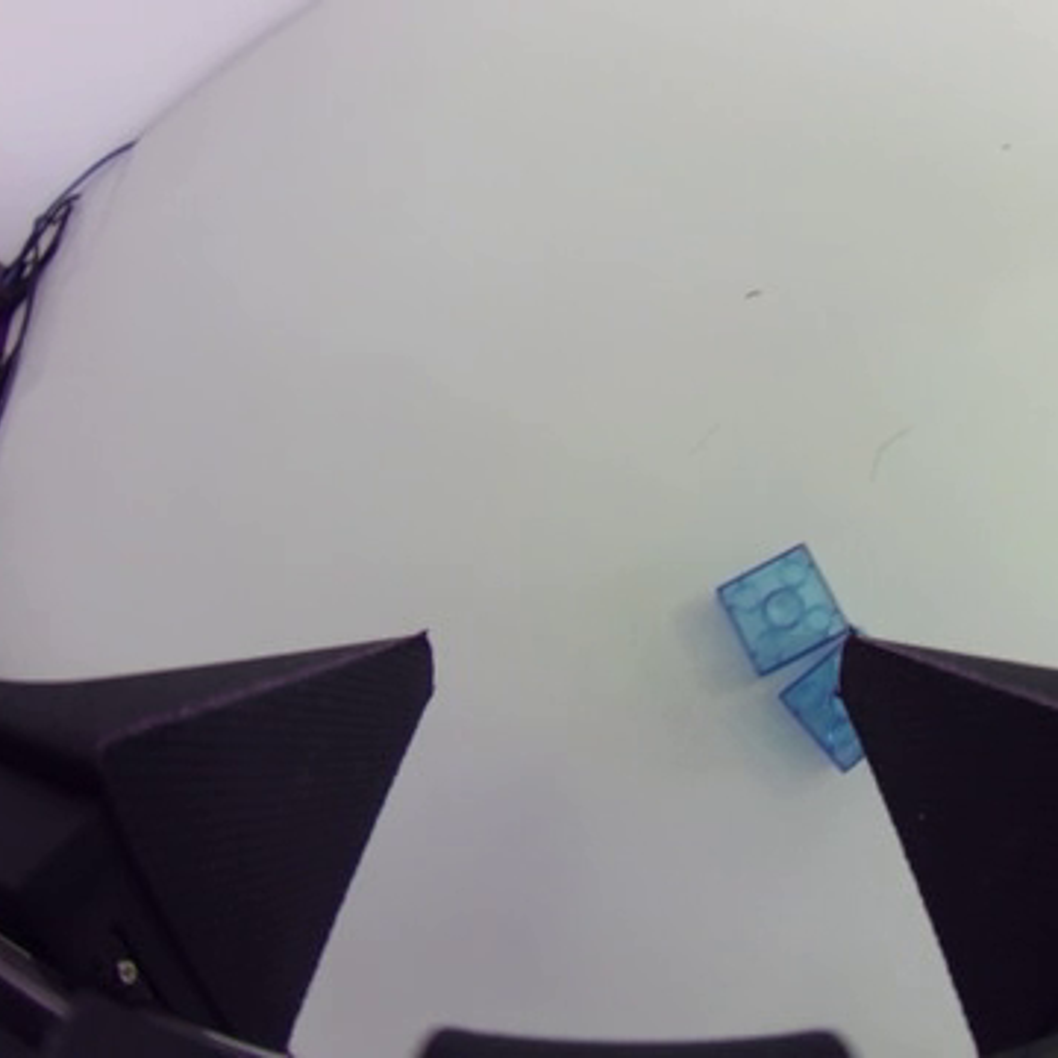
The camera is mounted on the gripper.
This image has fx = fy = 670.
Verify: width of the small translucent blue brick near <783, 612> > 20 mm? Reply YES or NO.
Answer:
YES
